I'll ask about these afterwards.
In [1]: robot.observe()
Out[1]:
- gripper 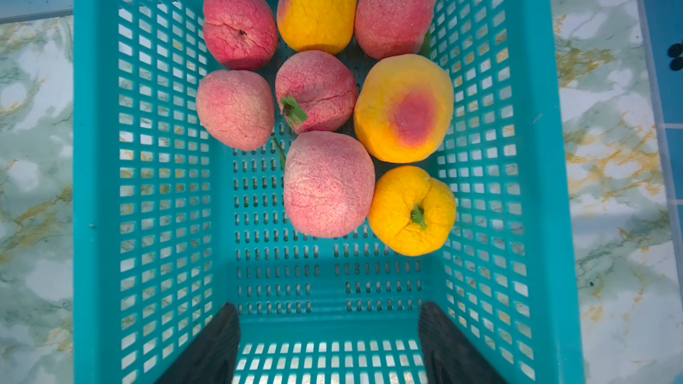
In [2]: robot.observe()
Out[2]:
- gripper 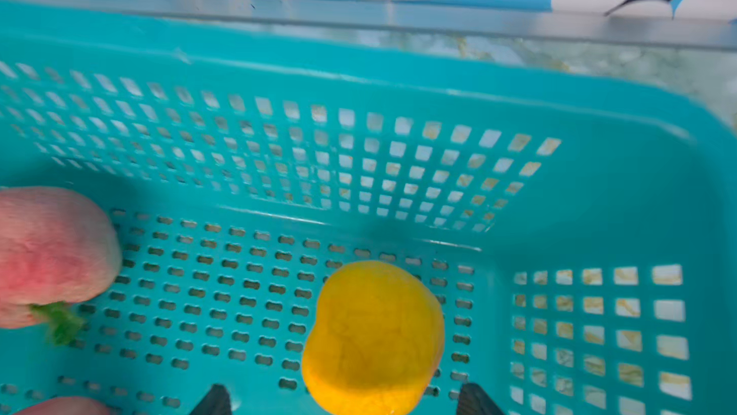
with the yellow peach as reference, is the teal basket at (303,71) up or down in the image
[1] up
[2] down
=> 1
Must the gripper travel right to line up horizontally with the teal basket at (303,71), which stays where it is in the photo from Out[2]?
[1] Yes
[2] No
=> 2
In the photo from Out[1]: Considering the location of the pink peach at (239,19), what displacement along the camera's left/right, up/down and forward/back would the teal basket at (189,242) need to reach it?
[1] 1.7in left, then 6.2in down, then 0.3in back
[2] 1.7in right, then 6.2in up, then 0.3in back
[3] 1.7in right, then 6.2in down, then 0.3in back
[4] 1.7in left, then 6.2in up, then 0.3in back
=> 2
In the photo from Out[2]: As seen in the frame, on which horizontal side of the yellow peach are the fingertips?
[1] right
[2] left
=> 2
